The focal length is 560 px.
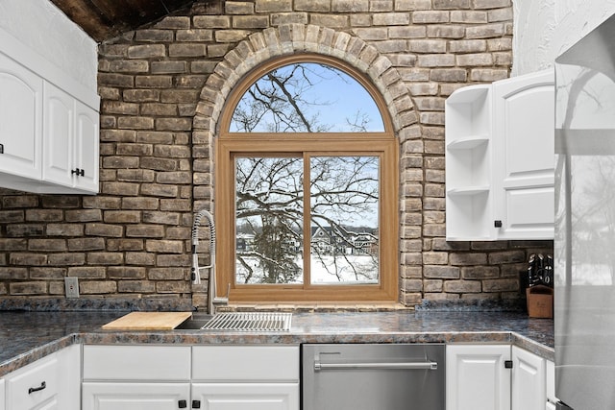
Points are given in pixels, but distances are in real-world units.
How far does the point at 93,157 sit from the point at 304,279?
4.40 feet

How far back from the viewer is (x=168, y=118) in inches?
122

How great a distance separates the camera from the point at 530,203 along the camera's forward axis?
8.44ft

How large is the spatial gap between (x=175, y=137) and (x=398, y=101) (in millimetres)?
1251

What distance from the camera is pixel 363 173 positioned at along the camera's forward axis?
10.6 feet

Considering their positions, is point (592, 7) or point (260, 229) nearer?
point (592, 7)

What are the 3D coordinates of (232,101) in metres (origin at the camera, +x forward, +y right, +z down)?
(3.20, -0.43, -0.60)

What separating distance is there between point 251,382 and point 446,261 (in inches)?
50.0

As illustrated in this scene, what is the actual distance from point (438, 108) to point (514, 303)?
1.15 meters

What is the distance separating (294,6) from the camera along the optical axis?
10.2 feet

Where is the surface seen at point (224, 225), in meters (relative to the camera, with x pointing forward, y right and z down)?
(3.19, -0.48, 0.12)

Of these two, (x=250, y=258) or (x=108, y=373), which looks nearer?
(x=108, y=373)

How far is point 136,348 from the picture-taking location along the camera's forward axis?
2.43 m

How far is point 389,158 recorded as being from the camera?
10.5ft

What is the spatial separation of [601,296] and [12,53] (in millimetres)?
2226

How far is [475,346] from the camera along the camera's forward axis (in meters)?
2.42

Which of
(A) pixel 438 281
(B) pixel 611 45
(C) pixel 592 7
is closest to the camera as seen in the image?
(B) pixel 611 45

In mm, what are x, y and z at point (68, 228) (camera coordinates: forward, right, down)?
(3051, -1309, 126)

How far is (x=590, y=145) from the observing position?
122cm

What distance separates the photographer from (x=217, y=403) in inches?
95.2

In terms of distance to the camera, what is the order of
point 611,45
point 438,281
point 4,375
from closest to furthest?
point 611,45 → point 4,375 → point 438,281

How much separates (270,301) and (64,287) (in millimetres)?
1126

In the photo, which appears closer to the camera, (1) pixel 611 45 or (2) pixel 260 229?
(1) pixel 611 45
